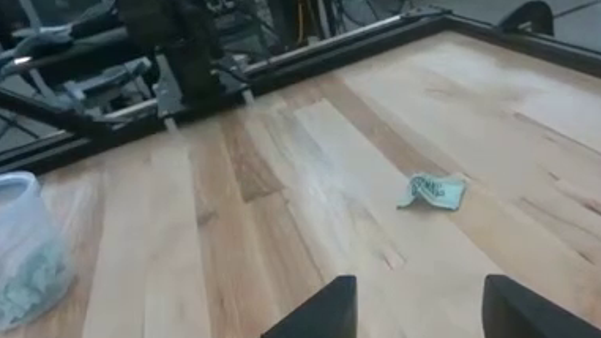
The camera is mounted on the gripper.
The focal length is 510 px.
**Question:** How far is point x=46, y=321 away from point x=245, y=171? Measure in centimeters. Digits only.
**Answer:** 21.7

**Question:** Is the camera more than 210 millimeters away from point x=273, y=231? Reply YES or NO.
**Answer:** YES

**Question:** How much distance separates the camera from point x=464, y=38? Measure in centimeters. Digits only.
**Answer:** 71.2

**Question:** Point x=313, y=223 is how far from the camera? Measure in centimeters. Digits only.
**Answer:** 40.4

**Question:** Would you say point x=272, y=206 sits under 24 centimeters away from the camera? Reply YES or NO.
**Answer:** NO

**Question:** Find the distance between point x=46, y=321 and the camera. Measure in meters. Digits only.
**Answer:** 0.399

